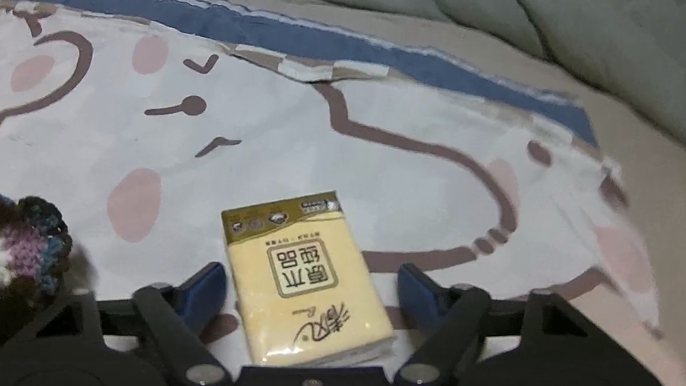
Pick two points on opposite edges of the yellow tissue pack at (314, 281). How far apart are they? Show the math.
Physical size ≈ 4.9 cm
Edge pixels: (238, 296), (367, 271)
Size in pixels = sqrt((367 - 238)^2 + (296 - 271)^2) = 131 px
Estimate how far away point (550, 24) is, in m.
0.372
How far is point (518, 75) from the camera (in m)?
0.344
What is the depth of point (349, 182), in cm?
19.1
